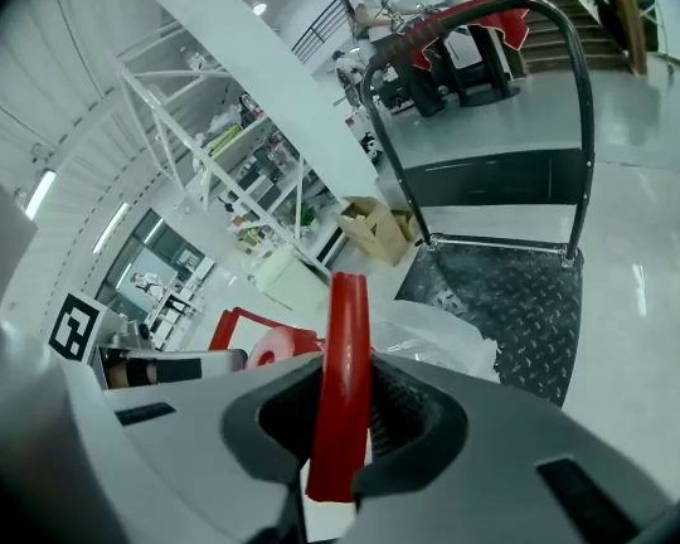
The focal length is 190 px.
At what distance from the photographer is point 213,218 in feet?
15.314

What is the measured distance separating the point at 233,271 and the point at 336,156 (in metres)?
3.138

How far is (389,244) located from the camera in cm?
95.9

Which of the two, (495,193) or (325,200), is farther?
(325,200)

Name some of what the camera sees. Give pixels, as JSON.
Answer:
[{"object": "cap", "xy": [282, 345]}]

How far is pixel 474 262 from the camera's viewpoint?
572 mm

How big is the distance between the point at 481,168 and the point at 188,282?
6.256m

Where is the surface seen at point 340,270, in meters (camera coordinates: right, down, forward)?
(0.004, -0.012, 1.324)

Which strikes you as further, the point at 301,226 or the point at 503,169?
the point at 301,226

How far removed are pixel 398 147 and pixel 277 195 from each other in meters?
1.048

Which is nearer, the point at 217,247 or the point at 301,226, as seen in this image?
the point at 301,226

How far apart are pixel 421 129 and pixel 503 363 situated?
5.866 feet

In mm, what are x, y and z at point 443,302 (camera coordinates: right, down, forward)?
(343, 106, 577)

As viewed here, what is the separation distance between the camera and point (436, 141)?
103.4cm

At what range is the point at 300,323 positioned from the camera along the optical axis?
1272 millimetres

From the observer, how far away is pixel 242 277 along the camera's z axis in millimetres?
2738

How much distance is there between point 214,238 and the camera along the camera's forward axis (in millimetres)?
4815

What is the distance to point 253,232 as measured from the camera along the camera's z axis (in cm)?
228.0
